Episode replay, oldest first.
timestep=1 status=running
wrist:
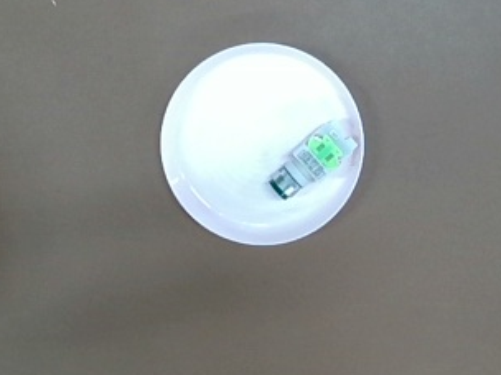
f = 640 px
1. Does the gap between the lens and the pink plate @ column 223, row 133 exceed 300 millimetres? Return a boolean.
True
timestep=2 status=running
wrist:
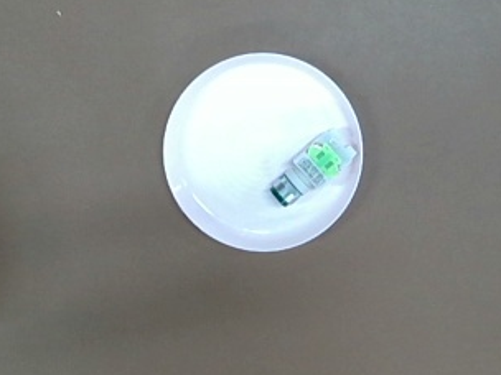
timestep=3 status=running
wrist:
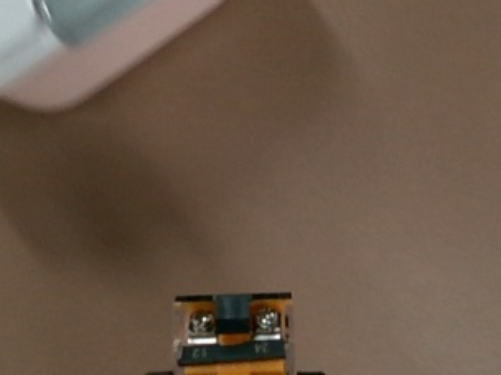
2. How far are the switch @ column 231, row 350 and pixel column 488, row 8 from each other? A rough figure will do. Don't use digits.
Three hundred sixty-seven millimetres.
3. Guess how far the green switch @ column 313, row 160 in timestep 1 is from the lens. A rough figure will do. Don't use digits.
Five hundred sixty-seven millimetres.
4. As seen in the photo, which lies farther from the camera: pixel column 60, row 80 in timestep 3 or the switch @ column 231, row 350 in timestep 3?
Pixel column 60, row 80 in timestep 3.
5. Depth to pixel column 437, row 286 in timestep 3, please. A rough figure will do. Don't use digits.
Four hundred fifteen millimetres.
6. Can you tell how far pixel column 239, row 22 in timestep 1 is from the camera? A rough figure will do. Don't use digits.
Five hundred seventy-eight millimetres.
